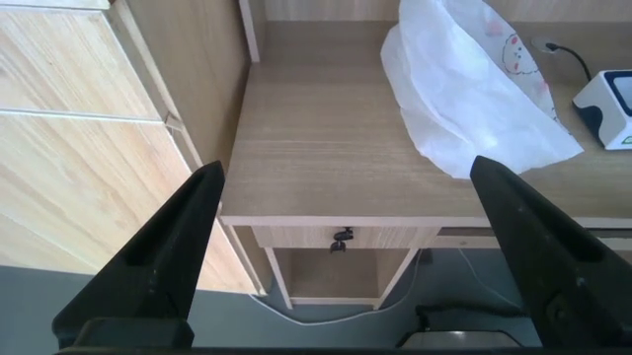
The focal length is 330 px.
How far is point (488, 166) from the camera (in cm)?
11.9
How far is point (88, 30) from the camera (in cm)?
28.1
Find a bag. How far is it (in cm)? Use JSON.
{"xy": [470, 88], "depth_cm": 42.2}
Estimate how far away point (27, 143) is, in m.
0.435
